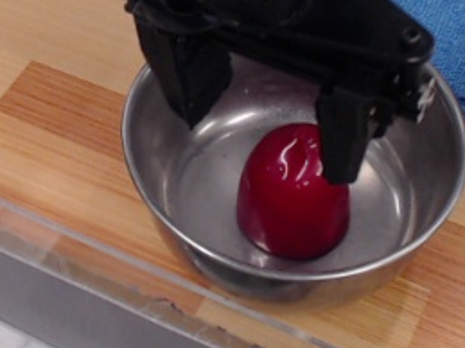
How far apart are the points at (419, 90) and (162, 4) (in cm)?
8.1
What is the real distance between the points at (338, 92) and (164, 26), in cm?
5.9
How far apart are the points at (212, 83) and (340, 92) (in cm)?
7.1
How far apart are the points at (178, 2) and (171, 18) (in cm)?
0.6
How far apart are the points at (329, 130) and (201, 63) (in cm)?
5.5
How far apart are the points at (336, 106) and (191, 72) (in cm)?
5.9
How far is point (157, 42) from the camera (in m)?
0.34
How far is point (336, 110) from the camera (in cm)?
30.6
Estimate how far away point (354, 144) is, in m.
0.31
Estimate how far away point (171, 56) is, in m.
0.34
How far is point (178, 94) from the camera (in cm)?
35.2
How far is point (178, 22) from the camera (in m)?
0.33
